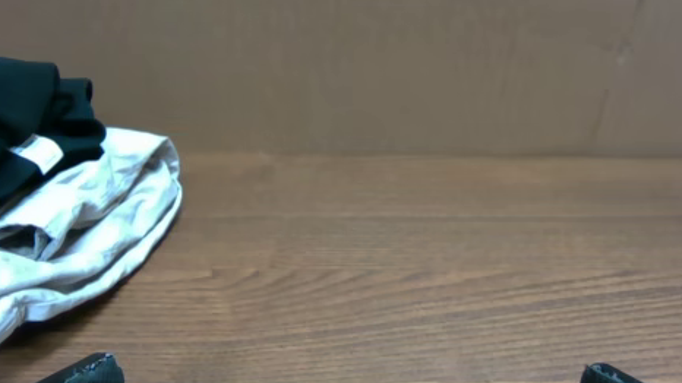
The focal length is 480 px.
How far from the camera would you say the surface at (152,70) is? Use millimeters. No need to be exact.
560
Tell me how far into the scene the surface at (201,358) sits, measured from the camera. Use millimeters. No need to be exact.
312
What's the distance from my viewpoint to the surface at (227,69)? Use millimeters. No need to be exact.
562
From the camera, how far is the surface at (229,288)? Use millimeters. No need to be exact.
378
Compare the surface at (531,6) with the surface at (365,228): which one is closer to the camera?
surface at (365,228)
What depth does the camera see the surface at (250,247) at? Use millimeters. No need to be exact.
429
